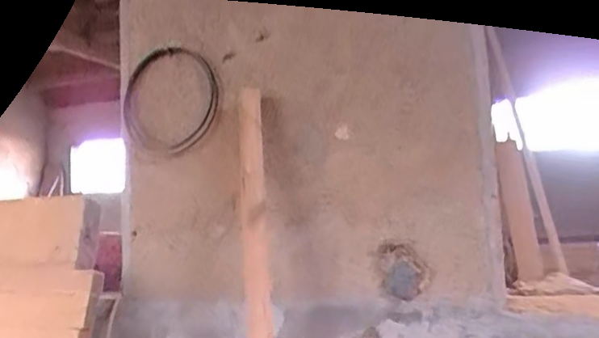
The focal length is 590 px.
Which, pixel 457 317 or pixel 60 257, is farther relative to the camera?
pixel 60 257

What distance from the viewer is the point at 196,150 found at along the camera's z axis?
169.9cm

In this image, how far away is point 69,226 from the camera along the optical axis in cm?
185.3

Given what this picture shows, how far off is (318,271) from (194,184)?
43.1cm

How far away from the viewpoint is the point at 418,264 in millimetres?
1611

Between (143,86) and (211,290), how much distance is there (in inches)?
26.49

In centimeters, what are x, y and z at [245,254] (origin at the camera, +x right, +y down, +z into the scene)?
(-14.2, 22.5, 157.2)

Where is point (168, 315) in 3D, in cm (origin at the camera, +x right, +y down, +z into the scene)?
(-37.4, 41.7, 169.2)

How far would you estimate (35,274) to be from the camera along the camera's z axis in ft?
5.82

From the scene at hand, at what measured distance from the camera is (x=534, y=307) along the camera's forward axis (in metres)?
1.56

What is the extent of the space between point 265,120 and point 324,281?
0.44m

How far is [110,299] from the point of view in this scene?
5.735ft

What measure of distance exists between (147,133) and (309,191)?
2.195ft

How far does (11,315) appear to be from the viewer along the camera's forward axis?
1.71m

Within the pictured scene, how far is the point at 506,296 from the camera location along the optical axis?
167.4 cm

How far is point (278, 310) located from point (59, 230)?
0.76 meters

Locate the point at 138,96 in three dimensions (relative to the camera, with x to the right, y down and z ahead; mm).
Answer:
(-501, -225, 1847)

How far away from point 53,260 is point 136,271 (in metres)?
0.27

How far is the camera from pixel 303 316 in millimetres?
1573

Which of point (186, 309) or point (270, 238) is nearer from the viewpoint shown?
point (270, 238)

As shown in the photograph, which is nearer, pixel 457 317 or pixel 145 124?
pixel 457 317
